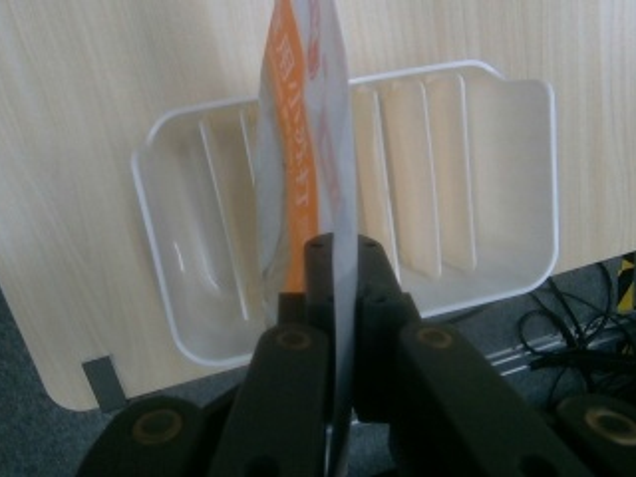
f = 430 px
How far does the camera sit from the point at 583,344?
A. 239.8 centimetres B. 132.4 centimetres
B.
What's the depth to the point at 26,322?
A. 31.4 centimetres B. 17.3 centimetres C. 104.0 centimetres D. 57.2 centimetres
A.
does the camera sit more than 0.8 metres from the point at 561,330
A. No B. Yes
B.
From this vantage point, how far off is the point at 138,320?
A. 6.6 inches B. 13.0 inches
B.
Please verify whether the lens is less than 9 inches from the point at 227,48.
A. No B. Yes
A.
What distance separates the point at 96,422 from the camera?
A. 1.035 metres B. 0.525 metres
A.
